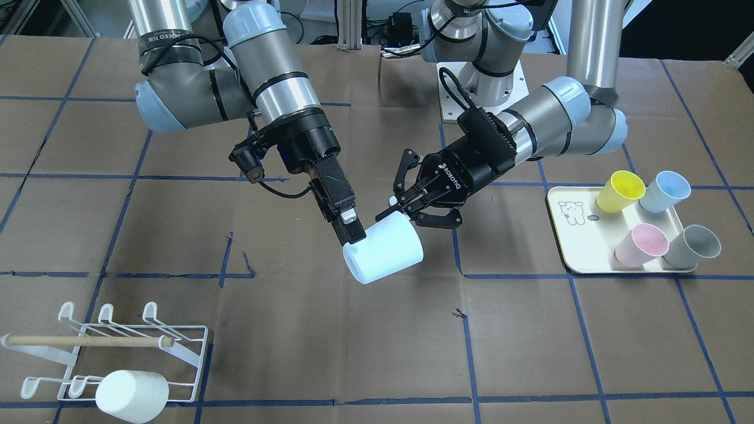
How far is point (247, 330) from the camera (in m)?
0.793
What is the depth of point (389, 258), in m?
0.516
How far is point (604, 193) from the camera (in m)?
0.928
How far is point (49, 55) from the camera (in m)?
1.132
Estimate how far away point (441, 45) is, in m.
0.933
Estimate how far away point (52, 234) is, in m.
0.867
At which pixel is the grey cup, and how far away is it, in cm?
(695, 245), 88.2 cm
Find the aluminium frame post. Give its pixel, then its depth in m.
(350, 12), 1.093 m
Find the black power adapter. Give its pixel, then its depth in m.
(402, 30), 2.218 m
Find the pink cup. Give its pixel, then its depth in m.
(646, 242), 0.880 m
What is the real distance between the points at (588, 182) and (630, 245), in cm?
20.5
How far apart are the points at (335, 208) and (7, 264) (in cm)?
79.2
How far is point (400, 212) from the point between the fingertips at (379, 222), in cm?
3.4
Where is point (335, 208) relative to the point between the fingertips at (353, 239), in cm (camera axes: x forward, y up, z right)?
-5.7, 4.0, -1.7
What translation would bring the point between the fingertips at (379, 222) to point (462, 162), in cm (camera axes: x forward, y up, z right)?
-1.7, 7.8, 10.8
